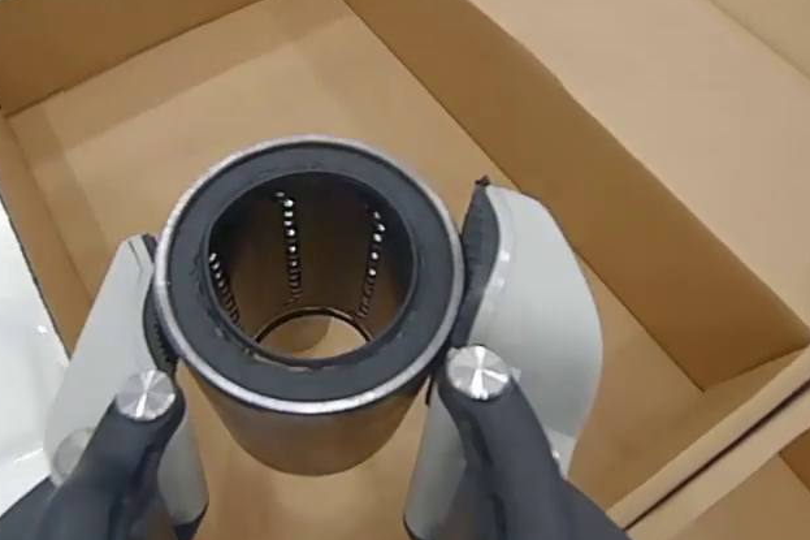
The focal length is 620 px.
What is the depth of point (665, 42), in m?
0.312
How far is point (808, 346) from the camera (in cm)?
19.0
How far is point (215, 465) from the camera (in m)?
0.244
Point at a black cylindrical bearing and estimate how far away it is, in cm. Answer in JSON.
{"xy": [316, 411], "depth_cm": 9.6}
